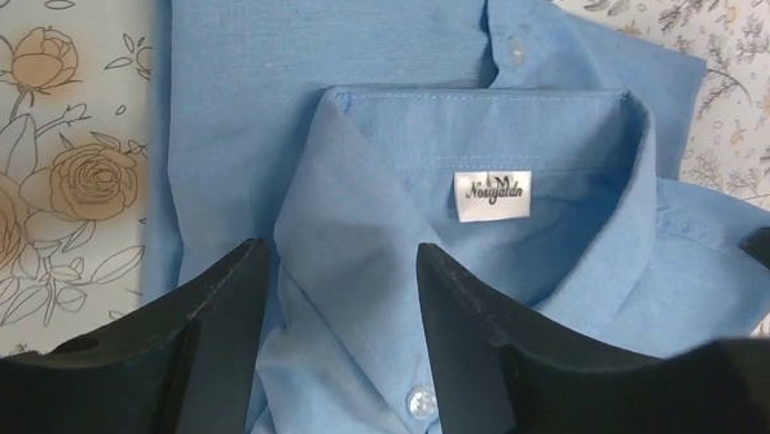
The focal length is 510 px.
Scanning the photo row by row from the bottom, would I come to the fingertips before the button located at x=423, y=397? No.
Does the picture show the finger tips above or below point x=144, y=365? The finger tips appear above point x=144, y=365 in the picture.
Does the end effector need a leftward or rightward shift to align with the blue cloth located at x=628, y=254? Hmm, right.
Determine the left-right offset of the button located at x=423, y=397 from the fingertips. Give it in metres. Close to 0.028 m right.
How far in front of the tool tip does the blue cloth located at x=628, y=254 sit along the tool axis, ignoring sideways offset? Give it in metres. It's 0.028 m.
